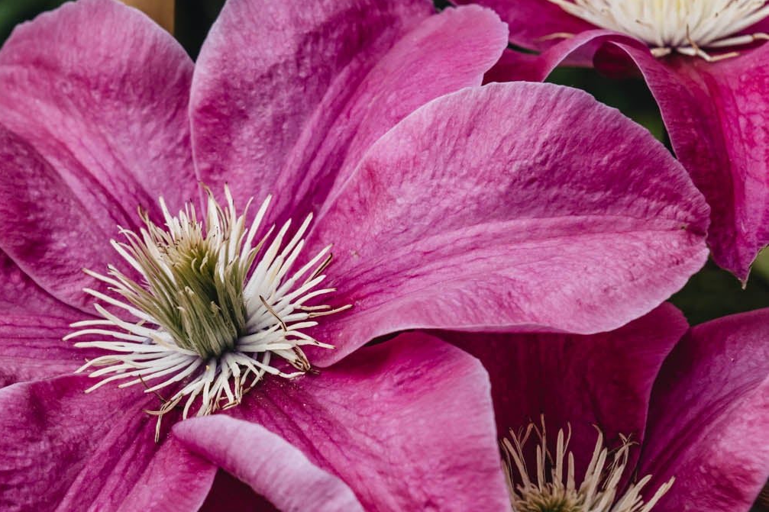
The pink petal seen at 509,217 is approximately 3.5 centimetres in width.
